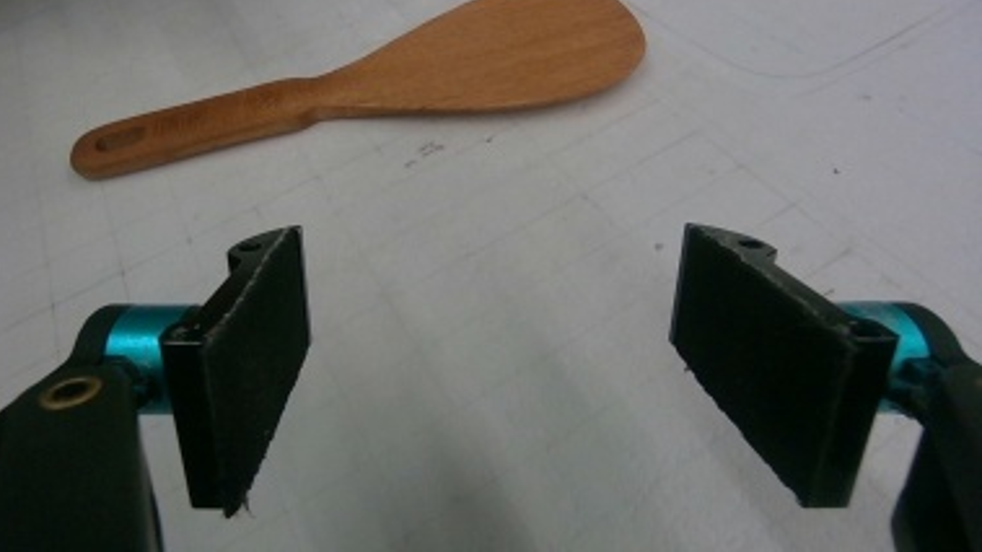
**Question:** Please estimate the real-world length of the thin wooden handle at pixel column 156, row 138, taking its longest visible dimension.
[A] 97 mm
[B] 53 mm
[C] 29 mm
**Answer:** A

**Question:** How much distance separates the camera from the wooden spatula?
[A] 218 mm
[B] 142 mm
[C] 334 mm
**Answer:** A

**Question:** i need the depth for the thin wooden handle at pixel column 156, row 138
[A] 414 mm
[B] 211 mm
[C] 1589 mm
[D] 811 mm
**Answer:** B

